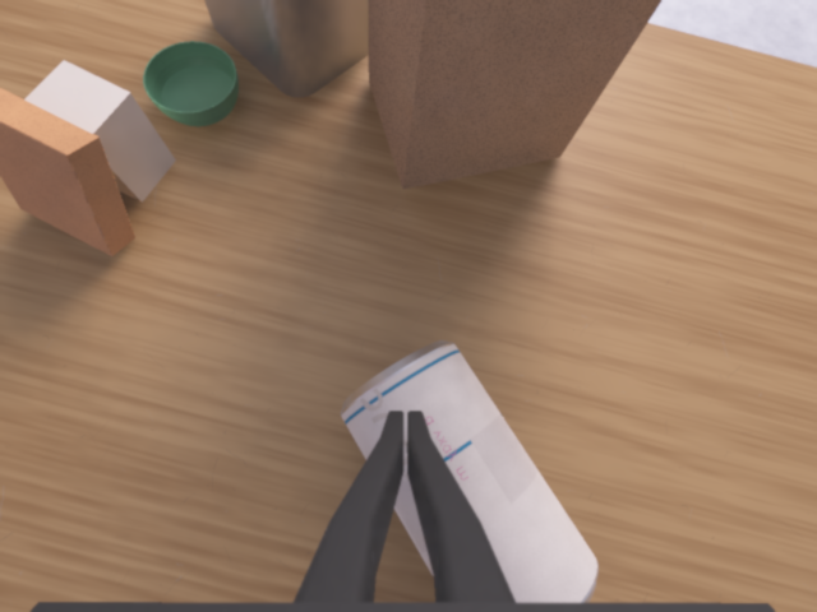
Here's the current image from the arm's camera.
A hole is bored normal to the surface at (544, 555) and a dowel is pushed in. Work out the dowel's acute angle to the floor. 75°
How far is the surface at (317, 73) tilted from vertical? 0°
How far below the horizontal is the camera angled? 72°
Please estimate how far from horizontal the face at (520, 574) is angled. 7°
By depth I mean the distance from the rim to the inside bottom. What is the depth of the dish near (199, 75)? 1.6 cm
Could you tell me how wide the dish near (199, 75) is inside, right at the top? 5.5 cm
